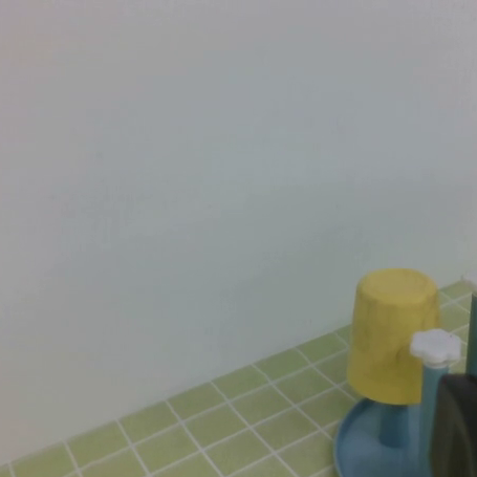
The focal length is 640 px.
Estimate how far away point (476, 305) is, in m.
0.475
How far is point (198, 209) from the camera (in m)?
0.543
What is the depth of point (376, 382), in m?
0.472
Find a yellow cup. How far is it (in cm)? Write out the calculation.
Position in the image: (396, 304)
Edges: (386, 402), (401, 269)
Size in the image = sqrt((401 - 386)^2 + (402 - 269)^2) = 134 px
Physical size ≈ 9.9 cm
Distance from the camera = focal length * physical size / size in the image = 640 * 9.9 / 134 = 47.3 cm
